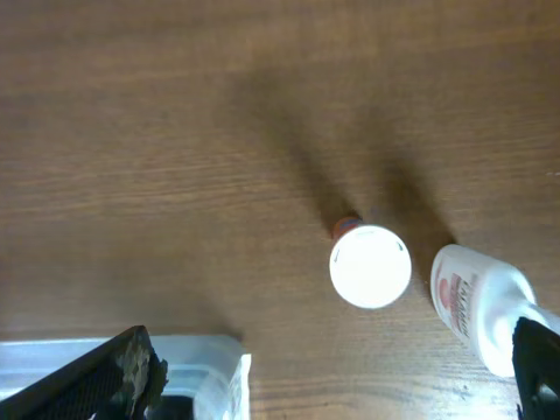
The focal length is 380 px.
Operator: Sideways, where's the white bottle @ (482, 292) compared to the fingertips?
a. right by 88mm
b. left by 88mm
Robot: a
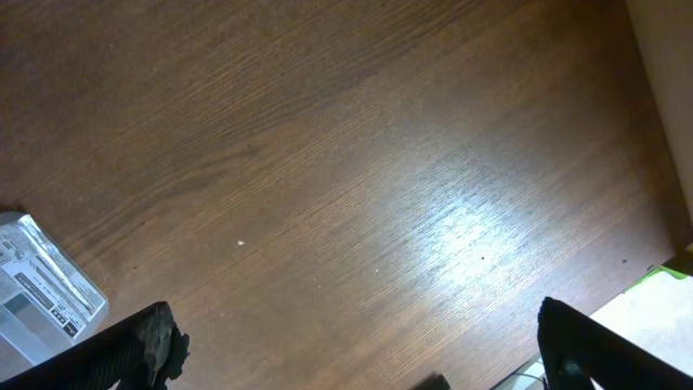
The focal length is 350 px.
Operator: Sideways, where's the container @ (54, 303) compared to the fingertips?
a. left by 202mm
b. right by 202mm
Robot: a
